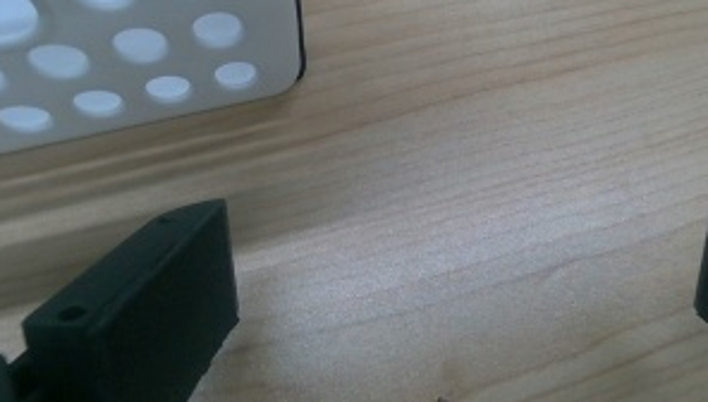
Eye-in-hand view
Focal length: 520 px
Find the distance between point (568, 324) and the camera. 11 cm.
Find the distance between point (233, 376) and the camera. 11 cm.
So how far away from us is point (20, 70) in this picture? 10 cm.
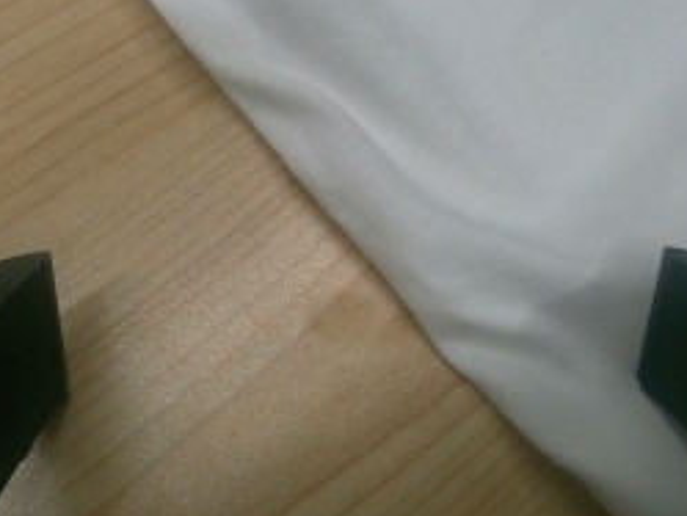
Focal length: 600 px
Find the distance between point (655, 332) and the camera. 9 cm.
Find the distance between point (393, 379) and the camera. 10 cm.
So how far away from us is point (277, 166) in this picture? 11 cm.
